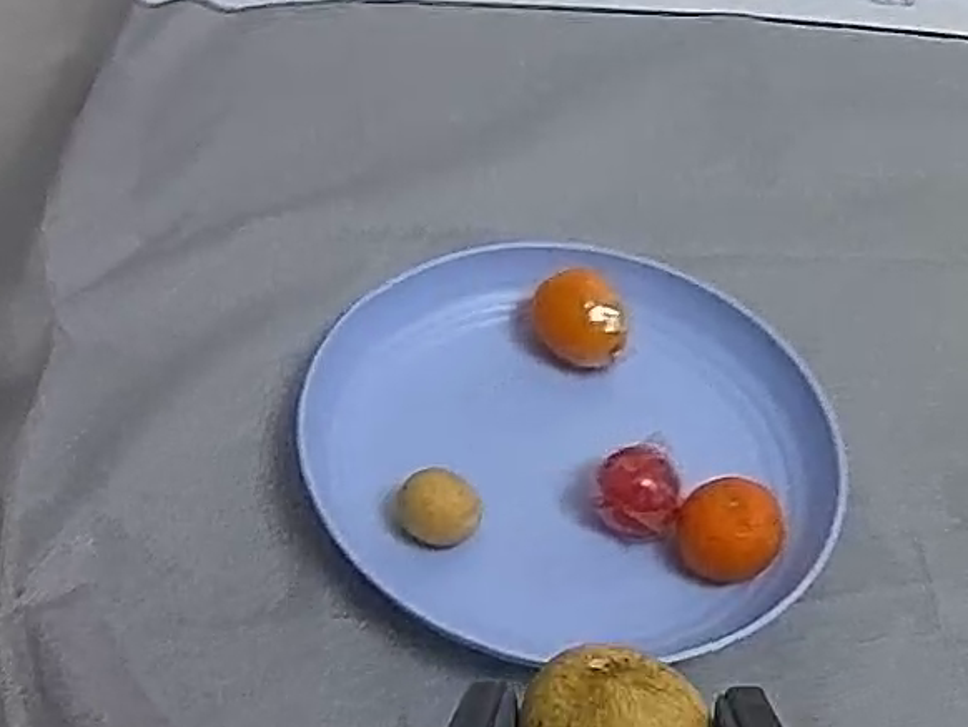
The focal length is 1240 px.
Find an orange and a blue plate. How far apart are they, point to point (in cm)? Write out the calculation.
Orange: at (577, 316), depth ≈ 48.3 cm
Blue plate: at (393, 388), depth ≈ 46.6 cm
Offset across the image ≈ 7.5 cm
Depth offset = 48.3 - 46.6 = 1.7 cm
Total distance = √(offset across the image² + depth offset²) = √(7.5² + 1.7²) = 7.7 cm
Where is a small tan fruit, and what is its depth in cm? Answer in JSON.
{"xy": [438, 504], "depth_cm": 41.7}
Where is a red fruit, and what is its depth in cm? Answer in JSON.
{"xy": [636, 486], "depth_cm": 43.2}
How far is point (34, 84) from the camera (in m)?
0.407
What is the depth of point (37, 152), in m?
0.427
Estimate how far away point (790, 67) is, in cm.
67.9
